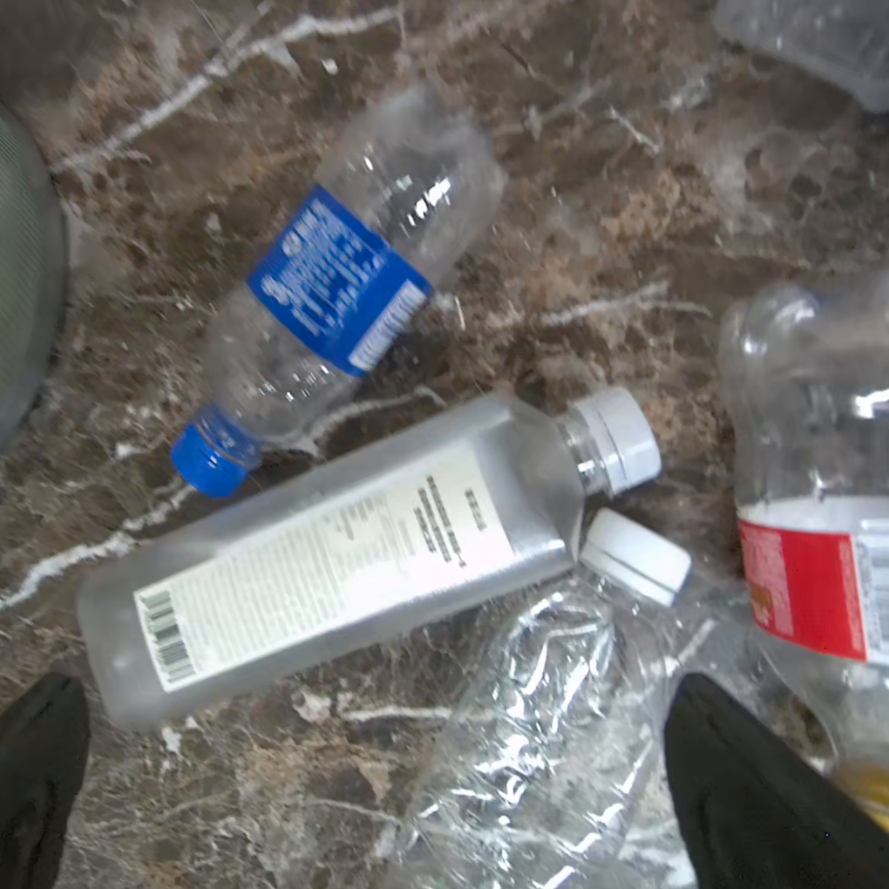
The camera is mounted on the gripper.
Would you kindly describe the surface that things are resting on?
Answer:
Brown marble-patterned surface
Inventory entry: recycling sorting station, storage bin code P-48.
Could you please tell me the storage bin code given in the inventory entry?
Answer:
The storage bin code is P-48.
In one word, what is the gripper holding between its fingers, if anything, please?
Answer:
Nothing
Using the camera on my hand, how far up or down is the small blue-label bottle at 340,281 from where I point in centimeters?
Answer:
up: 2.9 cm
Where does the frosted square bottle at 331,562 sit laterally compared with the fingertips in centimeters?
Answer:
left: 1.2 cm
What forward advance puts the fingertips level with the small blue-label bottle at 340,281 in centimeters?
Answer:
12.4 cm
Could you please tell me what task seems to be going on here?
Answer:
Picking up plastic items
